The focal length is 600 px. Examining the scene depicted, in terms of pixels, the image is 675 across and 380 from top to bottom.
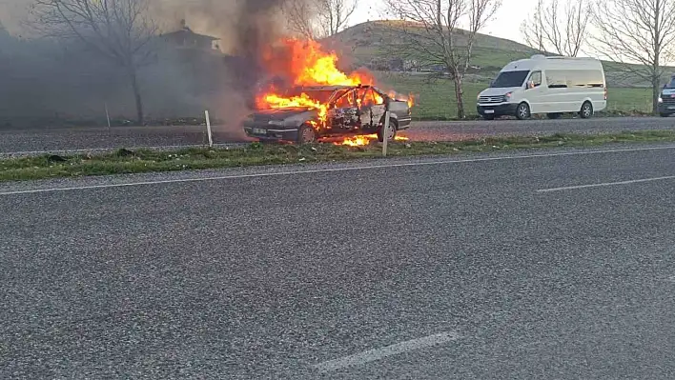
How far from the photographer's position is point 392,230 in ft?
19.6

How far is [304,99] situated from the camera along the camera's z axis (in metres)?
14.6

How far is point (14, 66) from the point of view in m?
22.1

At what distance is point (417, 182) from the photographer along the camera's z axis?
8.88 m

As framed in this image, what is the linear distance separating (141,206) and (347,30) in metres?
27.6

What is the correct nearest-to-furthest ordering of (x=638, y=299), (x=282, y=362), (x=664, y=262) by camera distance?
(x=282, y=362), (x=638, y=299), (x=664, y=262)

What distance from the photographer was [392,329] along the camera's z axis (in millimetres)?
3609

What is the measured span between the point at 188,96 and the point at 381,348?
22102 mm

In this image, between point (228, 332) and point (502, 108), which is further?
point (502, 108)

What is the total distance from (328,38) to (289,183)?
18.8 meters

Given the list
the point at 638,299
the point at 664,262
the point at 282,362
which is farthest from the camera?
the point at 664,262

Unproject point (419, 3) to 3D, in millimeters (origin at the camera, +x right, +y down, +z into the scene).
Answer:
(3534, -8102, 26188)

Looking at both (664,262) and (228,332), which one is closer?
(228,332)

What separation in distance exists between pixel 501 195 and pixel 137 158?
6.58m

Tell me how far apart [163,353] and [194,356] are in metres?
0.17

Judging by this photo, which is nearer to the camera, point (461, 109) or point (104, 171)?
point (104, 171)

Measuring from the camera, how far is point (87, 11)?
20641mm

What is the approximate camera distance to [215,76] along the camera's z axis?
22.4m

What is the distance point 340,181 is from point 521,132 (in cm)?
1117

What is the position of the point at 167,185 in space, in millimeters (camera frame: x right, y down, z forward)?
(-2358, -66, 8367)

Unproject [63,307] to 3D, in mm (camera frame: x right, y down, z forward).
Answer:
(-1751, 749, 3857)

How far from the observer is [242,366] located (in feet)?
10.2

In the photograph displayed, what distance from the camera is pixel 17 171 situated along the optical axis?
9.20 metres
